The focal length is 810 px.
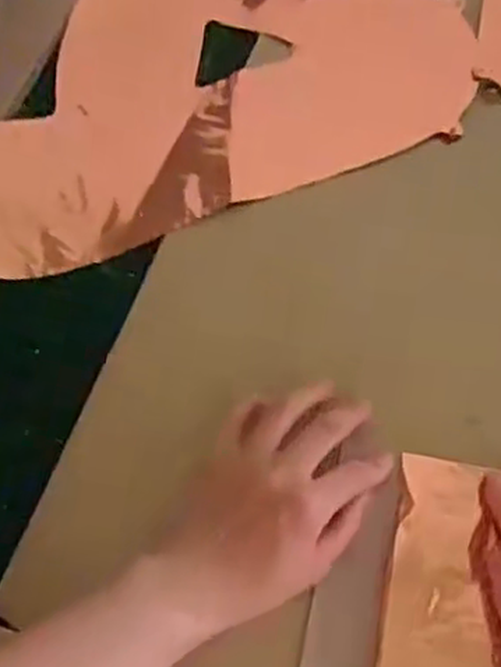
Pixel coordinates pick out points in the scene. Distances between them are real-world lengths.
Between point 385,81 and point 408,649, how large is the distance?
0.38 meters

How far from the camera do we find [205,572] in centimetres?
38.7

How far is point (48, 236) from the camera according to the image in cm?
53.4

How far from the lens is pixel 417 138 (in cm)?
56.5

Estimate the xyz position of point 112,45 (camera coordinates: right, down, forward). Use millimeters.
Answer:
(-99, -205, 607)

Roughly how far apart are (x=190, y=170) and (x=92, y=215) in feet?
0.23

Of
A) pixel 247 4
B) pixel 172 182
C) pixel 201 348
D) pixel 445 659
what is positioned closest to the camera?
pixel 445 659

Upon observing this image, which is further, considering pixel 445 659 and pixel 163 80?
pixel 163 80

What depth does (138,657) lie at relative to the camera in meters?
0.38

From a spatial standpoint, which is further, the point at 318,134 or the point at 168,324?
the point at 318,134

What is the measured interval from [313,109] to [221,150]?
7.1cm

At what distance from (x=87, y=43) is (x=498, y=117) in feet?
0.97

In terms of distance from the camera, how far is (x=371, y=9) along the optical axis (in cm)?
61.2

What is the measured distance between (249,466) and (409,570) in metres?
0.10

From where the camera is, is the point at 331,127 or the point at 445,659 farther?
the point at 331,127

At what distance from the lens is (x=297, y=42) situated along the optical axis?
59.9cm

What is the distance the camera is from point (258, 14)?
0.62 meters

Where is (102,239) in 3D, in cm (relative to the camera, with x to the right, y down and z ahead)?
(-9.5, -5.9, 53.4)

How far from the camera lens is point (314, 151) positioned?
0.56 meters

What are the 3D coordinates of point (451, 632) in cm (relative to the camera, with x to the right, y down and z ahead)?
(10.6, 15.9, 41.7)

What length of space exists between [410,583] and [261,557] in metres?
0.09

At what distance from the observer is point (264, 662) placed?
412 millimetres

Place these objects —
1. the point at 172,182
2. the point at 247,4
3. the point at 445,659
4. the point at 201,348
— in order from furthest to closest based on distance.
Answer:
the point at 247,4
the point at 172,182
the point at 201,348
the point at 445,659
